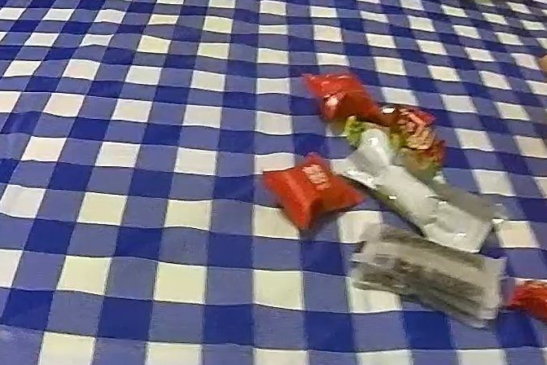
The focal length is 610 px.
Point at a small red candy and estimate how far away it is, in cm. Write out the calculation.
Position in the image: (306, 192)
Opposite edges: (301, 163), (325, 214)
Size in pixels = sqrt((325 - 301)^2 + (214 - 163)^2) = 56 px
Actual size ≈ 3.5 cm
Depth = focal length * actual size / size in pixels = 610 * 3.5 / 56 = 38.1 cm
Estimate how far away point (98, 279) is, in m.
0.32
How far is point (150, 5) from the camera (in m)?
0.57
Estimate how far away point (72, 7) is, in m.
0.54
